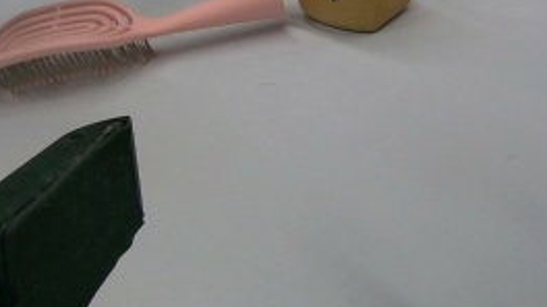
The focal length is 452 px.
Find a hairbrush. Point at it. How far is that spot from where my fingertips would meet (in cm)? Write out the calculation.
Where the fingertips would meet: at (351, 128), depth: about 11.2 cm
Hairbrush: at (115, 30), depth: about 31.0 cm
Ahead = object depth - fingertip depth = 31.0 - 11.2 = 19.8 cm
Right of the fingertips: about -14.7 cm
Down from the fingertips: about -5.6 cm
Total distance = sqrt(ahead^2 + right^2 + down^2) = sqrt(19.8^2 + (-14.7)^2 + (-5.6)^2) = 25.3 cm
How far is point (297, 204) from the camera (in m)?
0.20
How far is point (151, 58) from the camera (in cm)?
32.5
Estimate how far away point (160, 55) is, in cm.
32.9
